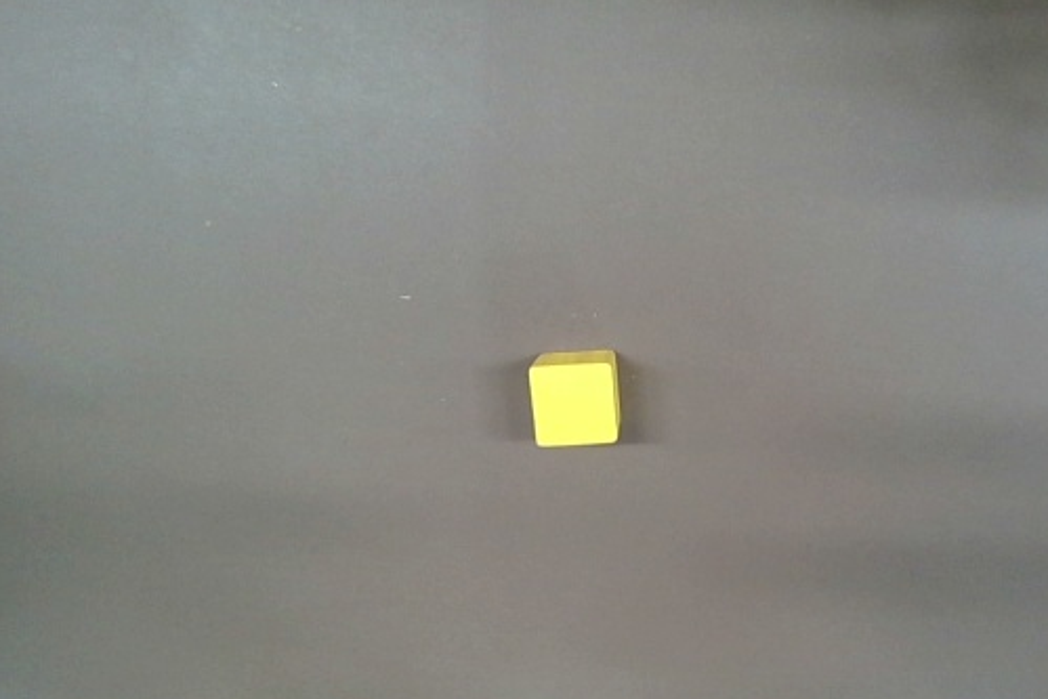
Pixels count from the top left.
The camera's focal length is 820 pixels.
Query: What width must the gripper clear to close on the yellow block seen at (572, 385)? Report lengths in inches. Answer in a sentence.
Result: A gripper closing on the yellow block seen at (572, 385) needs an opening of about 2.0 inches.
